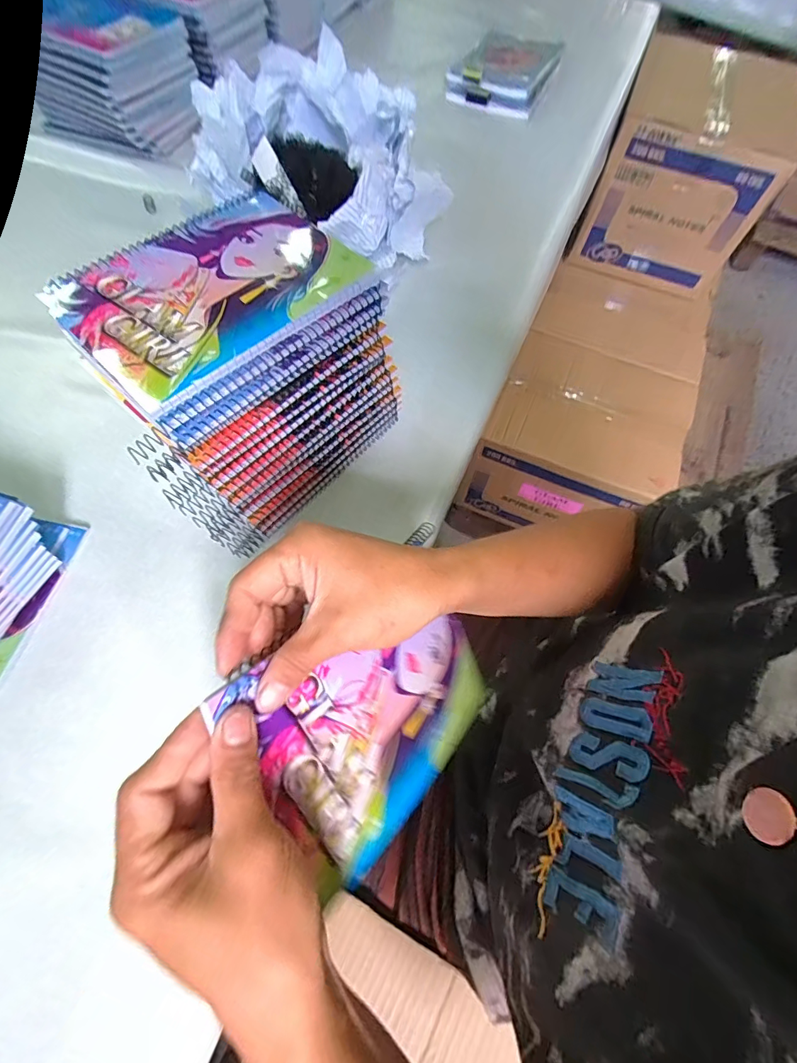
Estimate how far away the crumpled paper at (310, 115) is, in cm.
55.2
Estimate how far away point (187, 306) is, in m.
0.315
